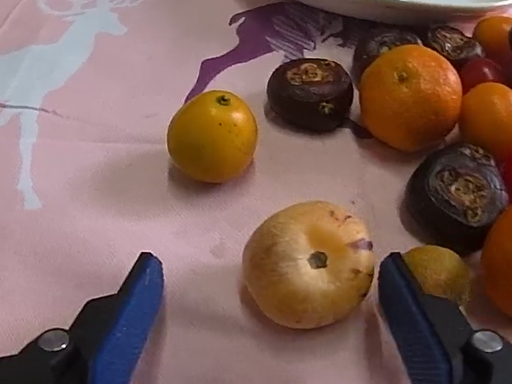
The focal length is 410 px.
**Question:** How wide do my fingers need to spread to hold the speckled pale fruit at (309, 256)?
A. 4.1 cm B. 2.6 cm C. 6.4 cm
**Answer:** A. 4.1 cm

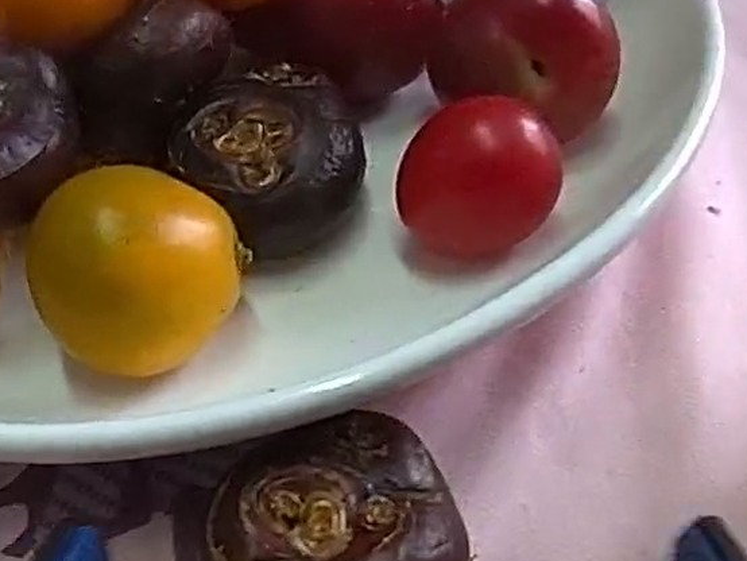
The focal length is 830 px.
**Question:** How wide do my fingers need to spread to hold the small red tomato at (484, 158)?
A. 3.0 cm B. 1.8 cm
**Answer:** A. 3.0 cm

